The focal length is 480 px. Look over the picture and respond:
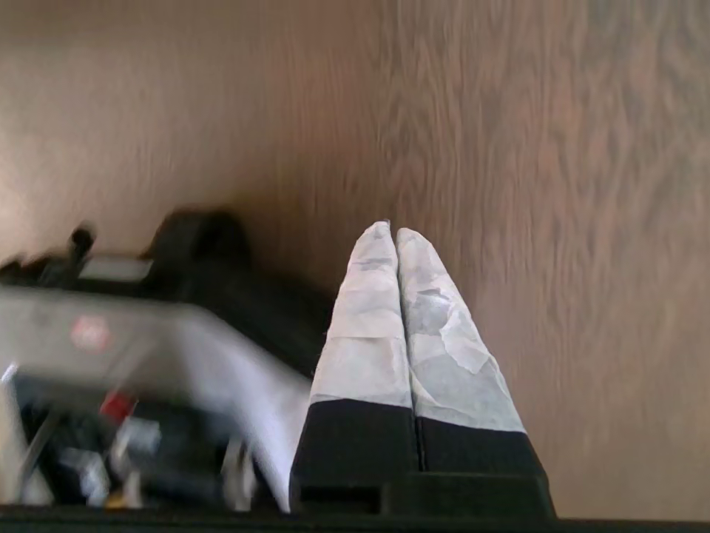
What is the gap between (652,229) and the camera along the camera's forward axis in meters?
0.50

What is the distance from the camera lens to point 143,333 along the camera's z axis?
1.371ft

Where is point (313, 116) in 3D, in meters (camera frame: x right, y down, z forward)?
(-0.046, -0.164, 0.523)

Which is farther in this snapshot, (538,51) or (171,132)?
(171,132)

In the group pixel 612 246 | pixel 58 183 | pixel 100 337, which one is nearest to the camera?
pixel 100 337

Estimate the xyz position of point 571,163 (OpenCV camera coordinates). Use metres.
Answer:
(0.220, -0.105, 0.488)

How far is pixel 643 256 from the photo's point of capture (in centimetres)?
51.7

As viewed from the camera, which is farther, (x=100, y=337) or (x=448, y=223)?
(x=448, y=223)

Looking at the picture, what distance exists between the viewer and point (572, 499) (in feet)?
2.27

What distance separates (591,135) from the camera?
0.47m

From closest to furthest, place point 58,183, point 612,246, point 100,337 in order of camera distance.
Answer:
point 100,337 → point 612,246 → point 58,183

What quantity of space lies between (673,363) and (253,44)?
604mm

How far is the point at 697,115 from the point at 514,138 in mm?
163

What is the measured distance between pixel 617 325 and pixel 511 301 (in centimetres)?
12.4

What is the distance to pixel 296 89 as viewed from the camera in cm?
51.4

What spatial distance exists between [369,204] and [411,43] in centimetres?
17.5

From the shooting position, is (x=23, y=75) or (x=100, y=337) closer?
(x=100, y=337)

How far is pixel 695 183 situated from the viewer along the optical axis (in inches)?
18.62

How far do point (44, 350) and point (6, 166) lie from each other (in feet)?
1.14

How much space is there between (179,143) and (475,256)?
1.240ft

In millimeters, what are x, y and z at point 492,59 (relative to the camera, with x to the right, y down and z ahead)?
(132, -200, 461)

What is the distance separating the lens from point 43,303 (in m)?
0.43

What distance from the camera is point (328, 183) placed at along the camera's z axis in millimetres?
554
